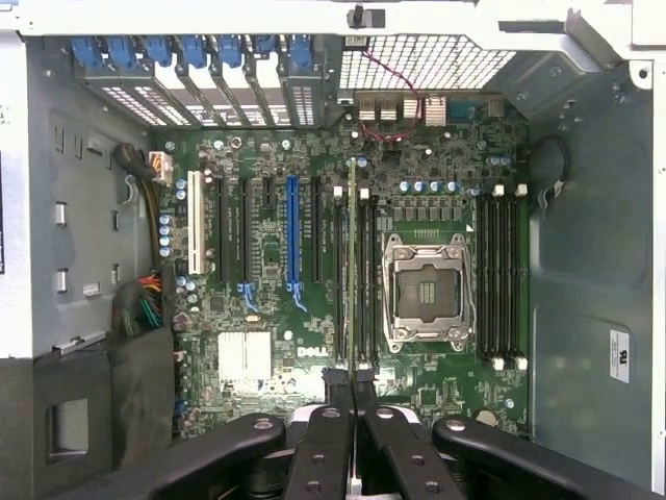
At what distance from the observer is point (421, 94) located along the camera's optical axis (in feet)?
1.066

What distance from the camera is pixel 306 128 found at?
0.354 metres

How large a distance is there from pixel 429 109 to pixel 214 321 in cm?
25.2

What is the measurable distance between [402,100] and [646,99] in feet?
0.545

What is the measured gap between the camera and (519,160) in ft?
1.180

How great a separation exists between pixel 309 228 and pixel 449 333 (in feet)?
0.497

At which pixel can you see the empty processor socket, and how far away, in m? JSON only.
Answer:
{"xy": [426, 292], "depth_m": 0.356}

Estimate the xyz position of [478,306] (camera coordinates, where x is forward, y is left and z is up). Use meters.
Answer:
(0.358, -0.128, -0.045)

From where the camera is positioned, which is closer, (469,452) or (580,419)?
(469,452)

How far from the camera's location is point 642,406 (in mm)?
224

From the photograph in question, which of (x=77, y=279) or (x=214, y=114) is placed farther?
(x=214, y=114)

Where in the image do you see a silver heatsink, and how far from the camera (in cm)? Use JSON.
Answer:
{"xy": [244, 359], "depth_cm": 34.8}

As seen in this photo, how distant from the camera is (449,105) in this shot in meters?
0.342

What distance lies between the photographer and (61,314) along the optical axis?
23.3 cm

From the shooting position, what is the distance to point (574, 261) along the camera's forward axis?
0.978 feet

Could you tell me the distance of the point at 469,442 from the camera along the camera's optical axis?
0.093m

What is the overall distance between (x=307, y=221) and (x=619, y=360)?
0.244 meters

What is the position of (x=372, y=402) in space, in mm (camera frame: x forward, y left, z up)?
(125, -12, -45)

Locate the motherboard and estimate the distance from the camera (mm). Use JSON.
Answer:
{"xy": [313, 355], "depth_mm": 358}

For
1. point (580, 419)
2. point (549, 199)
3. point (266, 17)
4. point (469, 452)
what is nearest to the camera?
point (469, 452)
